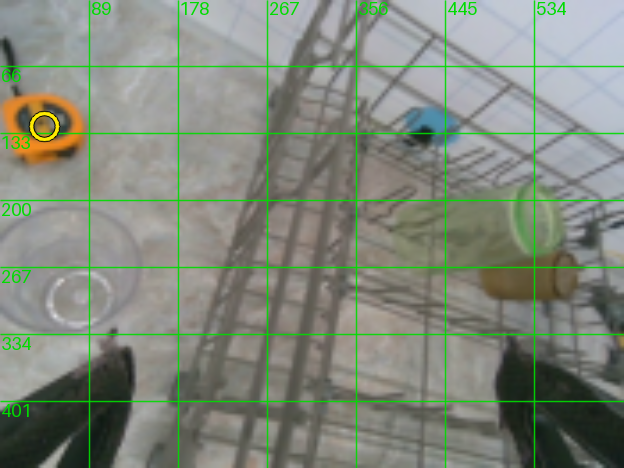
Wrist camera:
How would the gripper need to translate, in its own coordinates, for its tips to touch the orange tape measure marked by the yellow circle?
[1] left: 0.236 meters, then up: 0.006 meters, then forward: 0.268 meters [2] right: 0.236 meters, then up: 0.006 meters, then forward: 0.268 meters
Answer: 1
